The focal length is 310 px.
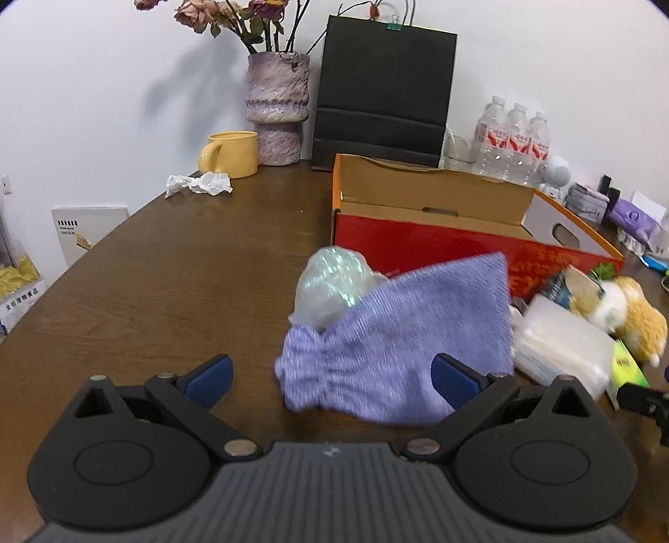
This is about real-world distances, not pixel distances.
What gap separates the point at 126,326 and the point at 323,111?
19.95 inches

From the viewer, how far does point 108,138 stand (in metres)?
0.663

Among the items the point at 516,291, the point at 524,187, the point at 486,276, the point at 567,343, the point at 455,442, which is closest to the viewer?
the point at 455,442

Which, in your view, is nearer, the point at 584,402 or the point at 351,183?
the point at 584,402

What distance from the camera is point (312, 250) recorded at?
1.057 ft

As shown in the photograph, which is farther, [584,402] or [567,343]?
[567,343]

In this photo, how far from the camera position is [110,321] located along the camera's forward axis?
205 mm

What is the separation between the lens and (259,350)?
20.4cm

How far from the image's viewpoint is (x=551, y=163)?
0.590 metres

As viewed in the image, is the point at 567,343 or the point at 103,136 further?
the point at 103,136

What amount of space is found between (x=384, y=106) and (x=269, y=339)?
0.505 meters

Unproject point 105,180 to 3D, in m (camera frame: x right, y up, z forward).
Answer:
(-0.697, 0.305, 0.734)

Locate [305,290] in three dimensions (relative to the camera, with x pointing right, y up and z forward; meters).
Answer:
(-0.016, -0.006, 0.181)

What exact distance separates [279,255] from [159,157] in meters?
0.647

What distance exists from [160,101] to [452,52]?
27.27 inches

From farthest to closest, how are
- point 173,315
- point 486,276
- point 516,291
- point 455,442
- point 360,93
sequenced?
point 360,93, point 516,291, point 173,315, point 486,276, point 455,442

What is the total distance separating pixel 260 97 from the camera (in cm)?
51.3

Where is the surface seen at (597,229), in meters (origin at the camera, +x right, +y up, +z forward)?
(0.669, 0.127, 0.571)

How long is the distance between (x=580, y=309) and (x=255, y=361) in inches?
10.53

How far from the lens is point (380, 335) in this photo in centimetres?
15.9

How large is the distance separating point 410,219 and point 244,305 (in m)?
0.270

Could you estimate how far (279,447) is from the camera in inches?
2.31

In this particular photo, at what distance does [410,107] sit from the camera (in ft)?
1.701
